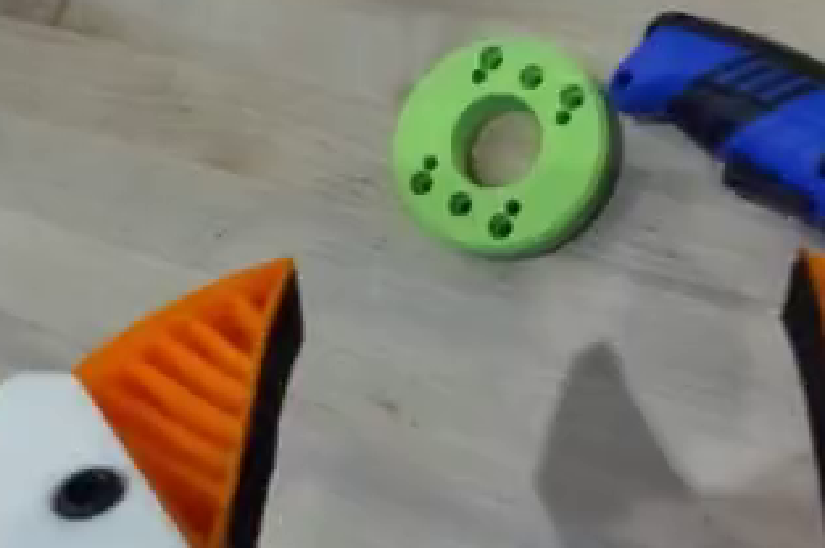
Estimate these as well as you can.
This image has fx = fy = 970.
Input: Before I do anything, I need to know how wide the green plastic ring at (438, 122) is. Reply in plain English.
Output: Edge to edge, the green plastic ring at (438, 122) spans 90 millimeters.
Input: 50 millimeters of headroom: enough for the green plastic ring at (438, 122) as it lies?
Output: yes
